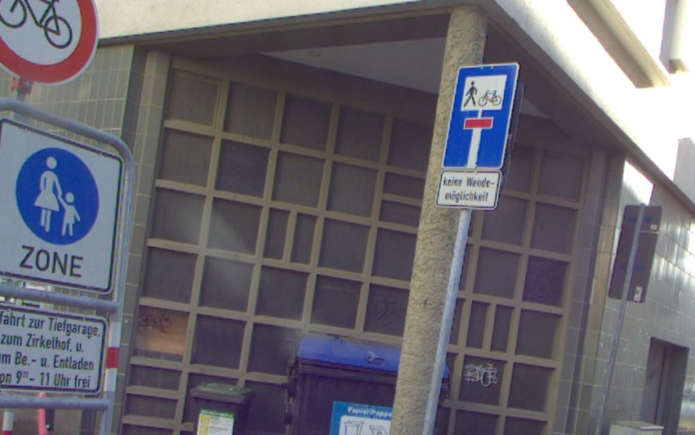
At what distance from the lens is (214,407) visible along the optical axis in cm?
667

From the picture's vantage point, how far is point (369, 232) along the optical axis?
24.6 ft

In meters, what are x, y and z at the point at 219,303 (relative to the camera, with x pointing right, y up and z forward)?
(-1.15, -0.75, 7.29)

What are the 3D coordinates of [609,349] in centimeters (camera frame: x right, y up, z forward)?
(264, -126, 787)

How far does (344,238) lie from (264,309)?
96 centimetres

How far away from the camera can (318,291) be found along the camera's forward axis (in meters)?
7.37

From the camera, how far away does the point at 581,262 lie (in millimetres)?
7747

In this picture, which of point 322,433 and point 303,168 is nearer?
point 322,433

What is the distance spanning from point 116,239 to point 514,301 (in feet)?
16.0

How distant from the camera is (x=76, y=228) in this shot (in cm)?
344

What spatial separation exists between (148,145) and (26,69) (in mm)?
3568

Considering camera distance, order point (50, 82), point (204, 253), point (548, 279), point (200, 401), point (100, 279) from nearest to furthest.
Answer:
point (100, 279)
point (50, 82)
point (200, 401)
point (204, 253)
point (548, 279)

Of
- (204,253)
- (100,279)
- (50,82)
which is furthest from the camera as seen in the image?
(204,253)

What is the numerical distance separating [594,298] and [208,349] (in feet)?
12.2

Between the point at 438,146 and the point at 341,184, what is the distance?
2359mm

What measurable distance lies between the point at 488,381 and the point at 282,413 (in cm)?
198

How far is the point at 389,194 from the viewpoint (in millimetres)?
7566

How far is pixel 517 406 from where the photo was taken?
7594 mm

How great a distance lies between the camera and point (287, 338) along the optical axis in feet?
24.0

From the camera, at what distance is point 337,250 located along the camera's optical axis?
7.47 meters

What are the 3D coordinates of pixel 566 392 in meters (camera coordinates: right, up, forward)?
(2.12, -1.62, 7.56)
